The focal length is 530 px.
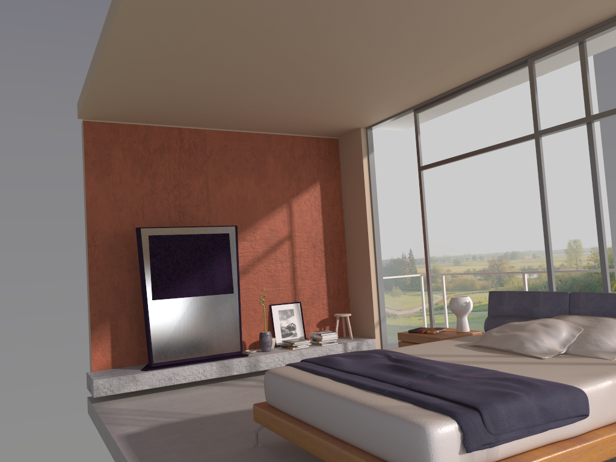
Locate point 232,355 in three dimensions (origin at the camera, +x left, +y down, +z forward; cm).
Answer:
(89, 147, 629)

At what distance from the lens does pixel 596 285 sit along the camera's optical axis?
2225 cm

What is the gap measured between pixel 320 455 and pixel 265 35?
313 centimetres

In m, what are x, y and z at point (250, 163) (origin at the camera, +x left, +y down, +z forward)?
(0.77, -0.90, 7.15)

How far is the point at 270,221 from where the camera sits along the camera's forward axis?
7.21m

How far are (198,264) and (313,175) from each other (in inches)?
88.6

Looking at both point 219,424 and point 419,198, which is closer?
point 219,424

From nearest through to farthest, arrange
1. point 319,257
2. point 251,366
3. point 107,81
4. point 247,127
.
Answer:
point 107,81 → point 251,366 → point 247,127 → point 319,257

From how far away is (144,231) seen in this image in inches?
237

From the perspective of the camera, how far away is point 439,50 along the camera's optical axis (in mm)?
4795

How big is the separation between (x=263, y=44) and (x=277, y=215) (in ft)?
10.3

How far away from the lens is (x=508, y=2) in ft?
13.0

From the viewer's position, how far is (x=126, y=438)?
4328mm

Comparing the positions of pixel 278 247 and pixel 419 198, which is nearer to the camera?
pixel 278 247

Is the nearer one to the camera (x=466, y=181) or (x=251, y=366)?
(x=251, y=366)

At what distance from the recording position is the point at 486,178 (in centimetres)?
2331

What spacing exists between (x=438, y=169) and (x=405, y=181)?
1.51 metres

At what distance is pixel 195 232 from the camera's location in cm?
630

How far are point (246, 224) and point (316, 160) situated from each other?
1.43 meters

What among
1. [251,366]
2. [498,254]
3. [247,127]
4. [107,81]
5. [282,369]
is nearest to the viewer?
[282,369]

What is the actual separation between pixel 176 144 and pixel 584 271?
488 centimetres

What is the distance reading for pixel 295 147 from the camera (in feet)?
24.6

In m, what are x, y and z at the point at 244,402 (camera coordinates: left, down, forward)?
(0.63, 1.69, 5.27)
